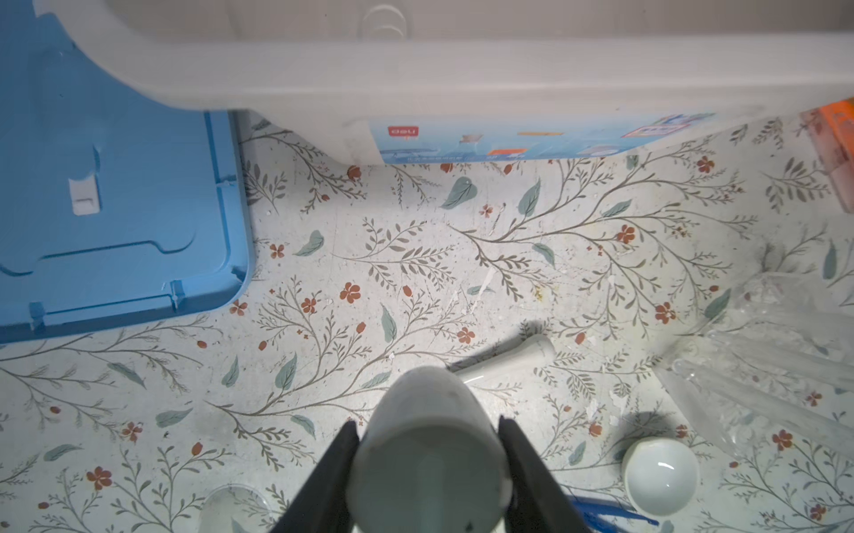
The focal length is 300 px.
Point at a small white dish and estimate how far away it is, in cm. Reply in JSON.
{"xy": [659, 463], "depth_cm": 25.9}
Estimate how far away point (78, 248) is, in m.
0.24
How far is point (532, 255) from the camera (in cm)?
26.0
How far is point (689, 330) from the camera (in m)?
0.27
